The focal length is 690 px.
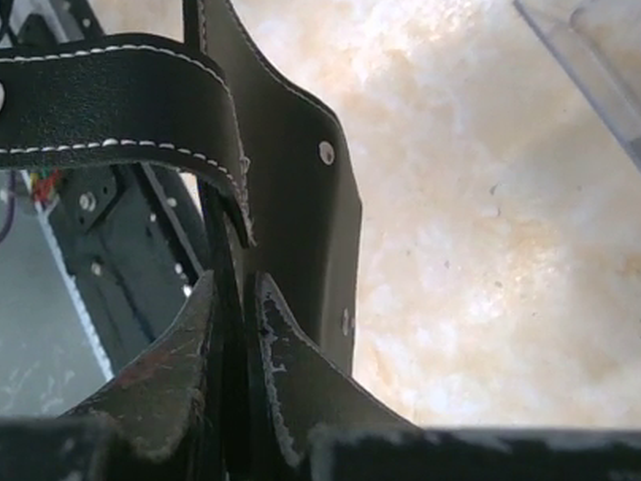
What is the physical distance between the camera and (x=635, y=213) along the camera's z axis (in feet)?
1.022

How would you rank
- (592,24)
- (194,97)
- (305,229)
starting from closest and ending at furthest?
(194,97) → (305,229) → (592,24)

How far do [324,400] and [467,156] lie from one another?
0.288 meters

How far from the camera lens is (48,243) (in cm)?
58.4

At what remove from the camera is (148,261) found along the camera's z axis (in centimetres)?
50.7

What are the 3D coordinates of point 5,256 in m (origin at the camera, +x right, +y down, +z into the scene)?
(-0.300, 0.016, 0.629)

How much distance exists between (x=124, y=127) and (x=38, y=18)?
1.762 ft

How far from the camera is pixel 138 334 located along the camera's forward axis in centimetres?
51.7

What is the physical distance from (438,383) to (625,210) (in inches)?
5.14

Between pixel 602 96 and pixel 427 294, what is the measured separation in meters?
0.131

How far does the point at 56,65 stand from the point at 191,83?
2.2 cm

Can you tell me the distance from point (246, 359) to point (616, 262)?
9.89 inches

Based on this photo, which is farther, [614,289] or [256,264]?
[614,289]

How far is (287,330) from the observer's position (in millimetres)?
109

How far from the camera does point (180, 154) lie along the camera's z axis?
0.342 feet

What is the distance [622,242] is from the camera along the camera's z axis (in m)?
0.316

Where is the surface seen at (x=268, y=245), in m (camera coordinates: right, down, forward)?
(-0.012, 0.001, 0.154)

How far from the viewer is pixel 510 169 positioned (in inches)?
13.47

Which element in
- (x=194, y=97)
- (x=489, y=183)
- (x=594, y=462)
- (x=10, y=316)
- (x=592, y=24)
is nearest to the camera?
(x=594, y=462)

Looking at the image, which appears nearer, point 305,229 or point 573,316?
point 305,229

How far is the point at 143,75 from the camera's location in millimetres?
105

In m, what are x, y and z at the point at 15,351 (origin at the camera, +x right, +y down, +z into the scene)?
(-0.287, 0.104, 0.627)

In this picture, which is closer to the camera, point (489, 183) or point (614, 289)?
point (614, 289)
